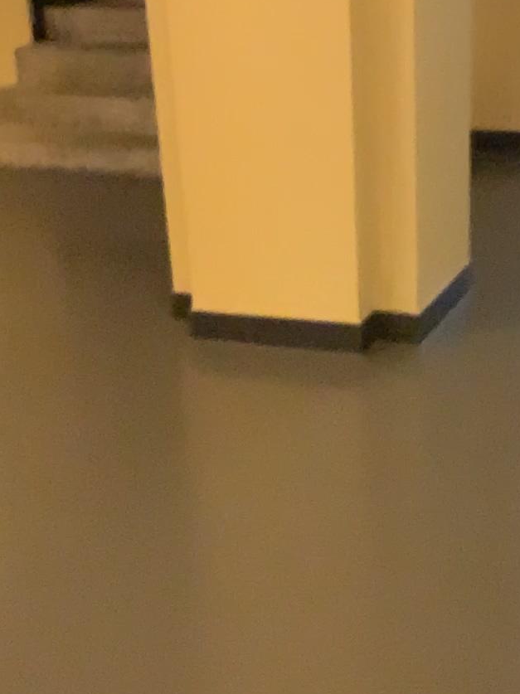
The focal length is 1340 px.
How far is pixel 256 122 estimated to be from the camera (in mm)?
3741

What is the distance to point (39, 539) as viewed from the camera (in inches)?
115

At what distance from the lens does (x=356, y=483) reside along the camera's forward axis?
3.08m

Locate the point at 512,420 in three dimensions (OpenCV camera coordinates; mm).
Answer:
(631, 186, 3338)

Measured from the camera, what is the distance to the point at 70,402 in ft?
12.0

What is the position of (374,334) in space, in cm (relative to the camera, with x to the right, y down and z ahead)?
(33, -4, 391)

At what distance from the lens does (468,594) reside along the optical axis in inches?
102

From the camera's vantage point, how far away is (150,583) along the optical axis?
107 inches

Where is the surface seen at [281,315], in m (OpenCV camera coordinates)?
(0.06, -0.09, 3.95)

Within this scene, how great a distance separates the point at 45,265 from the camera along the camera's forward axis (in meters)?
4.87

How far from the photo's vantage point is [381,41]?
365cm

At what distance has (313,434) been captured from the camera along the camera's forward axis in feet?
11.0
